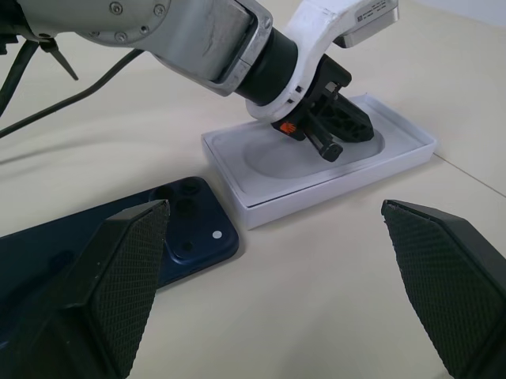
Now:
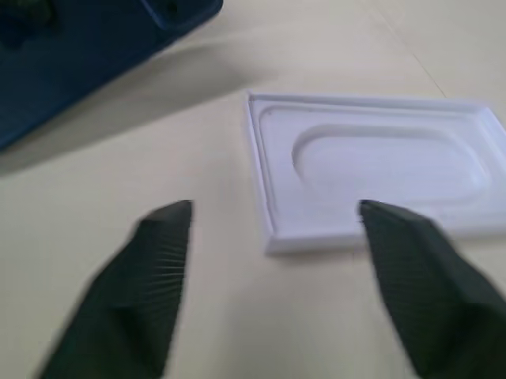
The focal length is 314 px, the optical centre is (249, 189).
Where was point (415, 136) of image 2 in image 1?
hidden
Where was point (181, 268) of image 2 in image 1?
on the gripper
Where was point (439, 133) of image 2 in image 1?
hidden
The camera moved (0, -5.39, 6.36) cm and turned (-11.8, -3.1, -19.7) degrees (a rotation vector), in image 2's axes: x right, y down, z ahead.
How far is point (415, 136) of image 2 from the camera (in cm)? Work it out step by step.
Same point in image 1: hidden, so can't triangulate
Estimated depth ~ 20.3 cm
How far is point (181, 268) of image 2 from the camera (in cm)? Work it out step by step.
Same point in image 1: it moves with the camera, so can't triangulate
Estimated depth ~ 8.6 cm
